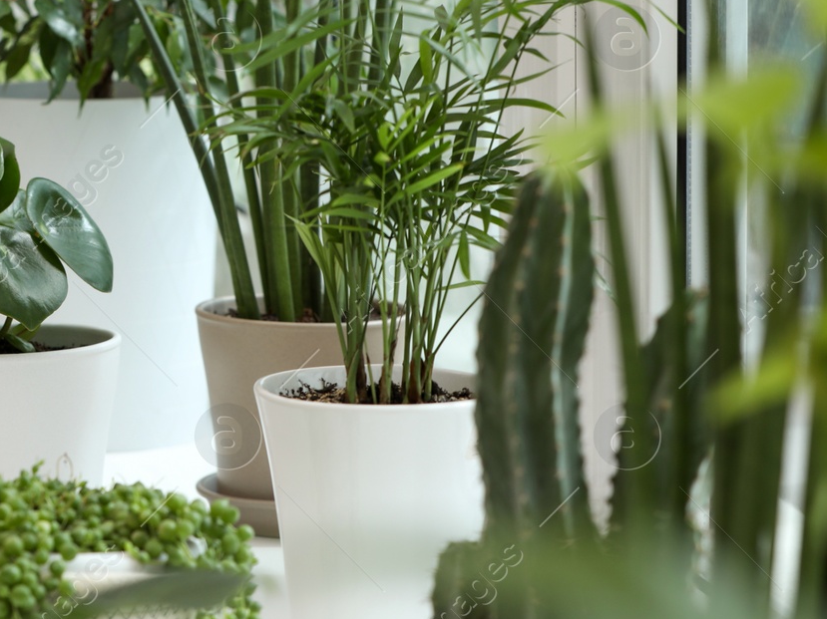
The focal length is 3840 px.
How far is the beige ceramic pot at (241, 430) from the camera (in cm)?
206.6
